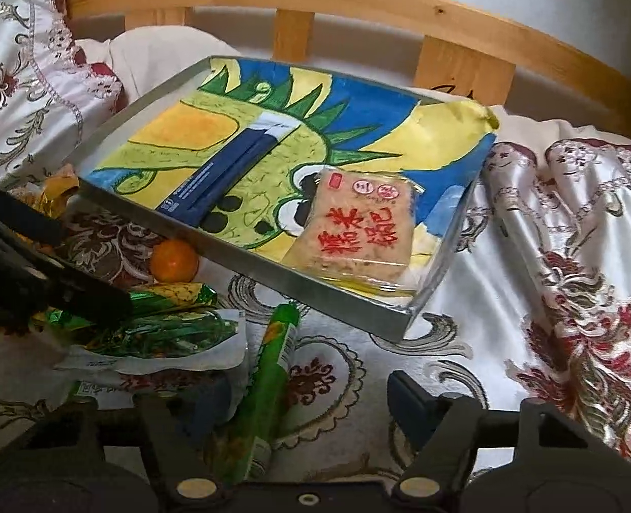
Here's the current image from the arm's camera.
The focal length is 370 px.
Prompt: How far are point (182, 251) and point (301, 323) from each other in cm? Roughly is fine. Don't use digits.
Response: ten centimetres

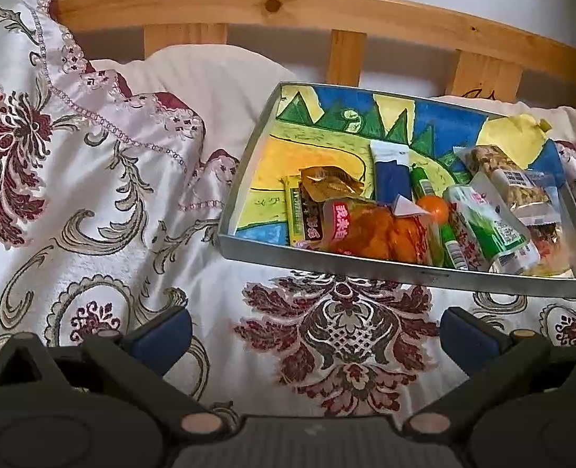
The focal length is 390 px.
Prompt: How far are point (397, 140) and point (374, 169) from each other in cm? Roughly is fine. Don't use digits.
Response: six centimetres

